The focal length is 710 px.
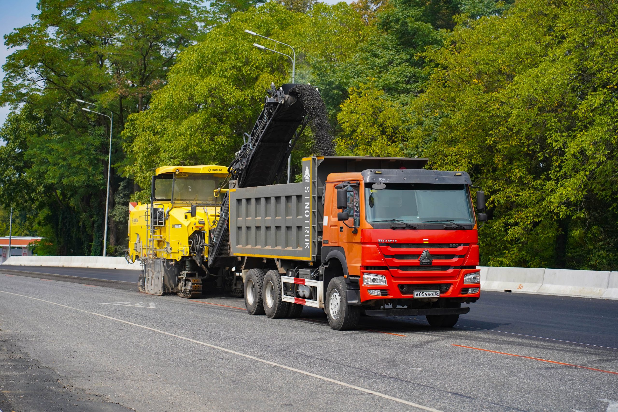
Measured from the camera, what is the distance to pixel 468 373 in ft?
29.1

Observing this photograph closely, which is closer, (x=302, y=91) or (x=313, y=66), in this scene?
(x=302, y=91)

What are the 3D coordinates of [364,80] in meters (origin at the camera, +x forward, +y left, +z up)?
(37.34, -2.91, 6.56)

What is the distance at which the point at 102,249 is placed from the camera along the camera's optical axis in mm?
60656

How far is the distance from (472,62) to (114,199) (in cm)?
3880

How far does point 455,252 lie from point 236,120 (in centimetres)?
2862

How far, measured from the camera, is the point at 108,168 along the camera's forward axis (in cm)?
5634

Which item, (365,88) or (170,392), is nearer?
(170,392)

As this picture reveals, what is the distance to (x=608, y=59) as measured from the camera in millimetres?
23812

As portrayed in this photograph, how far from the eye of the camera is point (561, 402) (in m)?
7.33

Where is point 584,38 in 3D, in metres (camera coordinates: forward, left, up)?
(24.23, -9.35, 5.68)

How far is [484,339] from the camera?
11961 millimetres

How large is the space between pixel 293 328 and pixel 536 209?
662 inches

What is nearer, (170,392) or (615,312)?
(170,392)

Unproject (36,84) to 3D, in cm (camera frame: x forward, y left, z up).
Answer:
(5578, 2131, 948)

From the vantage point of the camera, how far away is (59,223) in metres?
70.1

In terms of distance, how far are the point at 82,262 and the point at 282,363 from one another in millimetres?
42455

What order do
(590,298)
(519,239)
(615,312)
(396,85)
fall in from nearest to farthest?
(615,312) < (590,298) < (519,239) < (396,85)

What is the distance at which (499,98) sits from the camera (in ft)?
89.0

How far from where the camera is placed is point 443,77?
1222 inches

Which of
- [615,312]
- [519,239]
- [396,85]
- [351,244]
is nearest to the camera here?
[351,244]

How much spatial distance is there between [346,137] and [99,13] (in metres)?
26.2

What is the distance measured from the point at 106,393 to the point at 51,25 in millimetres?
52422
